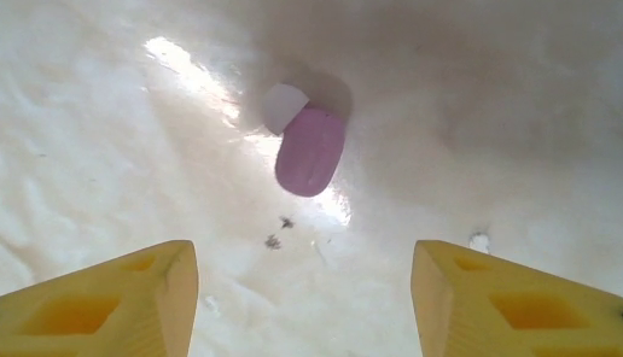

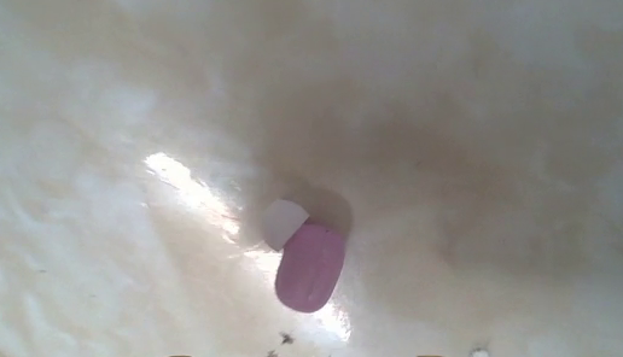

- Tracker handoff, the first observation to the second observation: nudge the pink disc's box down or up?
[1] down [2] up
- 1
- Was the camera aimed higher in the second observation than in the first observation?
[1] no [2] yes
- 2
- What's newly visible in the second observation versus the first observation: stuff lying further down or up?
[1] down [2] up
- 2
